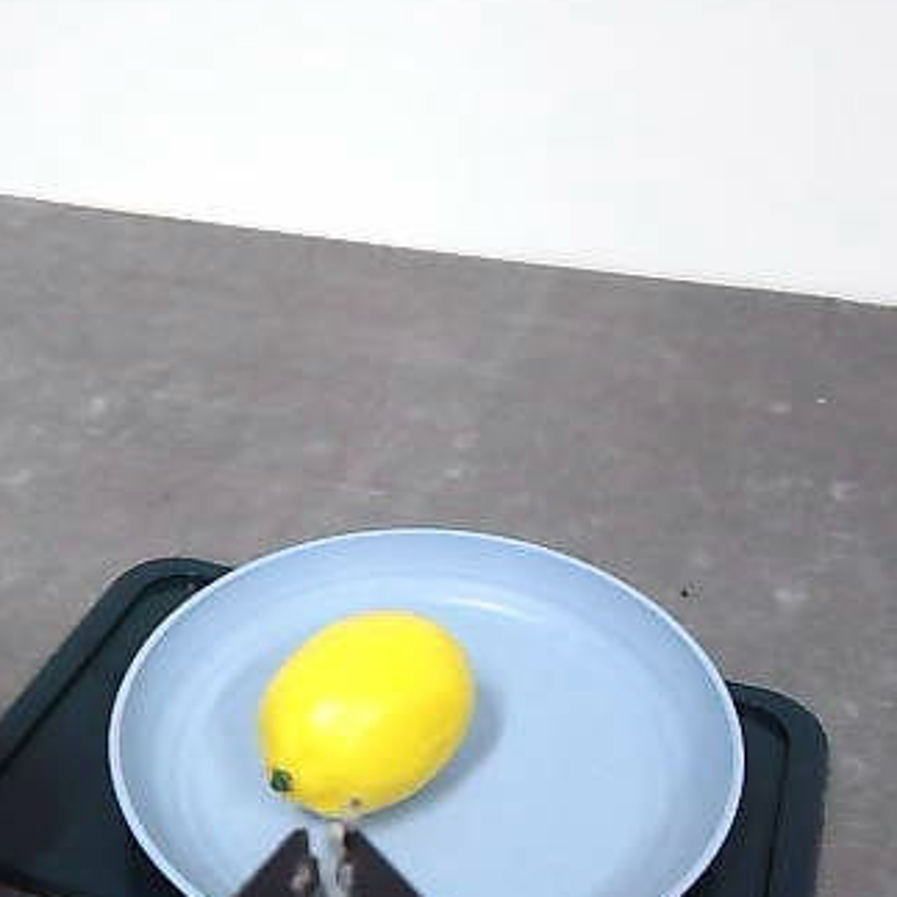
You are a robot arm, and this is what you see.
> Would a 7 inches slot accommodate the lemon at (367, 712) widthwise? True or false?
true
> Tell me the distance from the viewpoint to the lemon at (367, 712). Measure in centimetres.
The depth is 36.3 centimetres.
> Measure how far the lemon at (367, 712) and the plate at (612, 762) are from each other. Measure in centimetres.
Looks like 9.2 centimetres.
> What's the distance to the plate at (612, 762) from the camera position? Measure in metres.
It's 0.403 metres away.
